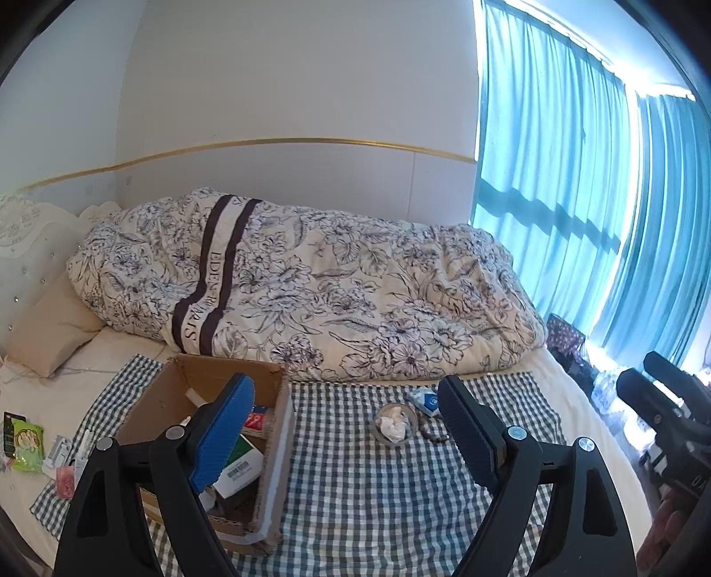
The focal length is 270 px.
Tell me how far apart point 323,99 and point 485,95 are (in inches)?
33.42

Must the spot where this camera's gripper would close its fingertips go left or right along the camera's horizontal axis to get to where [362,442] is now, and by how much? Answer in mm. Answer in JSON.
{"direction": "right", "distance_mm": 34}

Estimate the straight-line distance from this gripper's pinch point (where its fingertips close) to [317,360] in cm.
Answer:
46.5

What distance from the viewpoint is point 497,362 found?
59.0 centimetres

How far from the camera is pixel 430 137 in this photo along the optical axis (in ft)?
3.542

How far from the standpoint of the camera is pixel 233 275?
77.7 centimetres

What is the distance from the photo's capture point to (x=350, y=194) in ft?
3.982

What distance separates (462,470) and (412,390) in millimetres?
223

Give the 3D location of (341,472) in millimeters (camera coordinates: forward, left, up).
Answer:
(401, 6, -282)

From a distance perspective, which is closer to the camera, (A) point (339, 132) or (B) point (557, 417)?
(B) point (557, 417)

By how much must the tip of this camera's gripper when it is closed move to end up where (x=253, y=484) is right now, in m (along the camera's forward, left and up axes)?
(0.174, 0.125, -0.212)

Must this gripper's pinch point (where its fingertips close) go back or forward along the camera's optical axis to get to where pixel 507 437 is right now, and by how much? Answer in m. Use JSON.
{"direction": "back", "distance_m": 0.062}

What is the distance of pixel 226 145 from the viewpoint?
1.086 meters

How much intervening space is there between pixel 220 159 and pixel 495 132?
142.8cm

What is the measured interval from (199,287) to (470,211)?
1261 mm

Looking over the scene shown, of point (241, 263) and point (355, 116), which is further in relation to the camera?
point (355, 116)

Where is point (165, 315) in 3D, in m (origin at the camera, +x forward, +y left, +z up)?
(0.573, 0.443, -0.027)

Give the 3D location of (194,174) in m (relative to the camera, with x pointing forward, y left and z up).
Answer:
(1.139, 0.767, 0.668)

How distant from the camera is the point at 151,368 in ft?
1.808

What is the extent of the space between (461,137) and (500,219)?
1.716ft

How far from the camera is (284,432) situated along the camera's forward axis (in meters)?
0.356

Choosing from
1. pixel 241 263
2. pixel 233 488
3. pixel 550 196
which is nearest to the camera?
pixel 233 488

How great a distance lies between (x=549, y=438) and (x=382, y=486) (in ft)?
1.205

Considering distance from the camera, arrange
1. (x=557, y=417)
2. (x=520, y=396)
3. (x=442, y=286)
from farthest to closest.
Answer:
(x=442, y=286) → (x=520, y=396) → (x=557, y=417)

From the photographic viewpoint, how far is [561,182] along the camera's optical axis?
1161 millimetres

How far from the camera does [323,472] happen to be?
39.8 centimetres
